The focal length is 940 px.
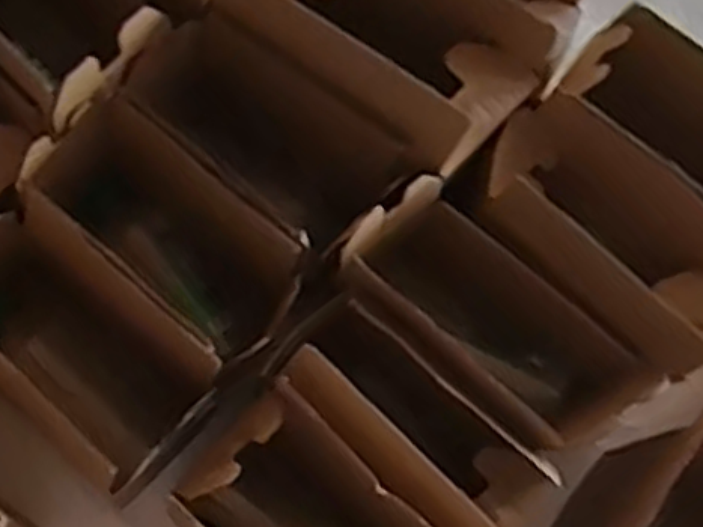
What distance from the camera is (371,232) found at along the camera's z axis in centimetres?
69.4

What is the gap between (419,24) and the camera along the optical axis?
0.780m

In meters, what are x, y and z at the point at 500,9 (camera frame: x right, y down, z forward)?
(0.114, -0.200, 0.766)

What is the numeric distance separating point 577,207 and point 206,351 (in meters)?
0.344

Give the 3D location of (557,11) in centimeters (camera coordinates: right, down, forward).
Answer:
(17.4, -21.8, 84.8)

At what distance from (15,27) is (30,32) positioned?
1.9 cm

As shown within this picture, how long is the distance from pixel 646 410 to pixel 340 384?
0.348 meters

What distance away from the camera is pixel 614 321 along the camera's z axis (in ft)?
2.484

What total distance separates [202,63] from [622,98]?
0.337 m

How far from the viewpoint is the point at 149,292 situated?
63.7cm

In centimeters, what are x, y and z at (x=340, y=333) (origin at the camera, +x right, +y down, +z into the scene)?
(-0.9, 5.2, 70.7)

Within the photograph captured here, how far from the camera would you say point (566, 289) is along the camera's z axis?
30.60 inches

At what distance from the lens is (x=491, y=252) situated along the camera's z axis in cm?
80.1

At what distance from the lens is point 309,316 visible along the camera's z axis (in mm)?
710

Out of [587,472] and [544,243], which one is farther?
[587,472]

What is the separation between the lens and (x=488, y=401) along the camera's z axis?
2.268ft

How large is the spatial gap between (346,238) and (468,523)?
21.2 centimetres

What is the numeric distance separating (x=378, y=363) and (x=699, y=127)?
32.6cm

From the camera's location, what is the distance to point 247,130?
0.756m
